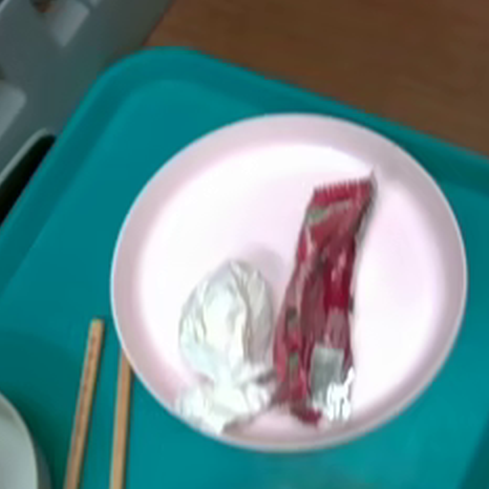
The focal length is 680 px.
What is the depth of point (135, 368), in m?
0.344
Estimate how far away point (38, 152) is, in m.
0.395
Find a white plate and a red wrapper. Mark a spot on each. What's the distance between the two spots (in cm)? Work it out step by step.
White plate: pixel (219, 206), depth ≈ 37.9 cm
Red wrapper: pixel (313, 326), depth ≈ 34.8 cm
Offset across the image ≈ 8.3 cm
Depth offset = 37.9 - 34.8 = 3.1 cm
Total distance = √(offset across the image² + depth offset²) = √(8.3² + 3.1²) = 8.9 cm
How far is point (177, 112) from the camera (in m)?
0.416
